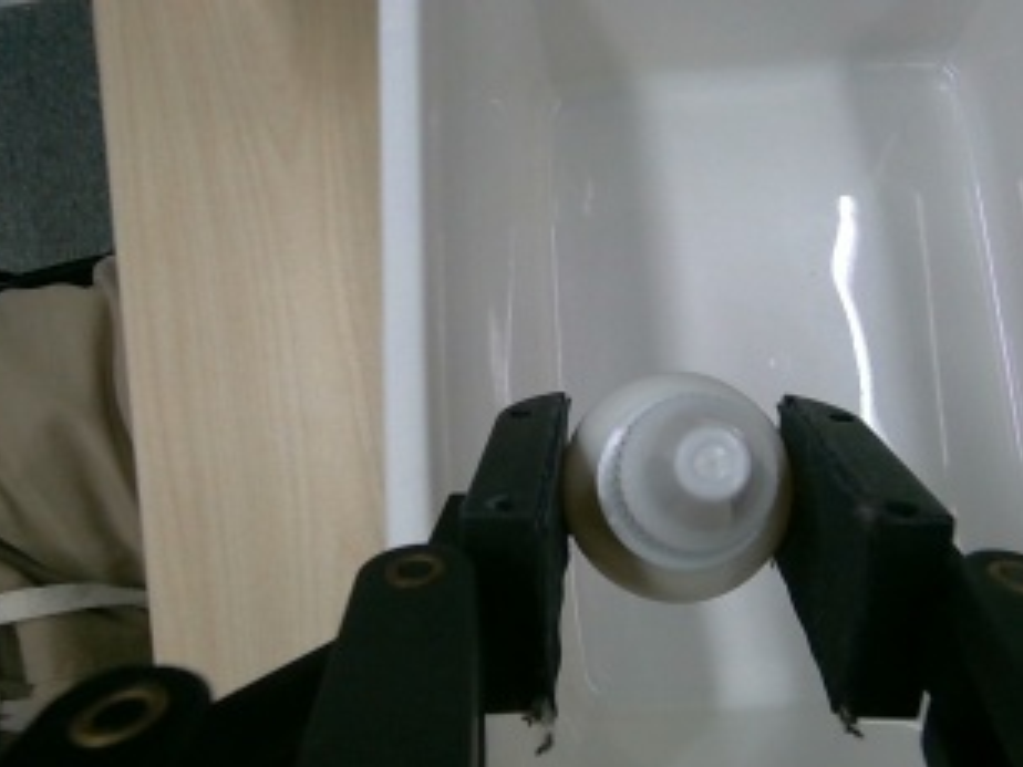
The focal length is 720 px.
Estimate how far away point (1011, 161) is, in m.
0.247
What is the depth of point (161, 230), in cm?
26.7
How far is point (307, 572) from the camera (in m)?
0.246
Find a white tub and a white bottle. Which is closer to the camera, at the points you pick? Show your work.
White tub: pixel (931, 210), depth ≈ 25.2 cm
White bottle: pixel (675, 493), depth ≈ 8.5 cm
Depths: 8.5 < 25.2
Closer to the camera: white bottle
